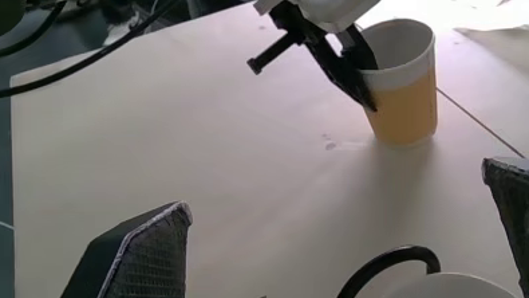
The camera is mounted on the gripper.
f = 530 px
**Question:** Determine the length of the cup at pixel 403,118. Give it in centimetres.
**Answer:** At its longest, the cup at pixel 403,118 measures roughly 10.5 cm.

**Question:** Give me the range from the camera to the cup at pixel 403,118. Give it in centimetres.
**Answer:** The camera is separated from the cup at pixel 403,118 by 43.1 cm.

